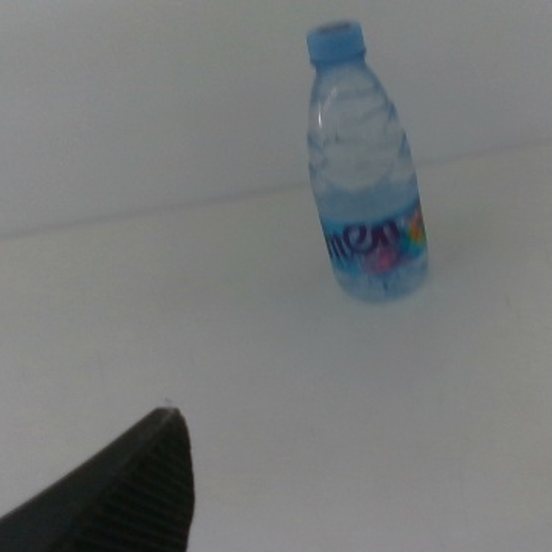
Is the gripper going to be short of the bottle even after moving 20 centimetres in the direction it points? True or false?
true
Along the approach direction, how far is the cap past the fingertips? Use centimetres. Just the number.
30
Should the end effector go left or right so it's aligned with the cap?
left
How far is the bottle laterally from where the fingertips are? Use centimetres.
left by 1
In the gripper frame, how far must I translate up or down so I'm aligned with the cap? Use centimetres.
up by 6
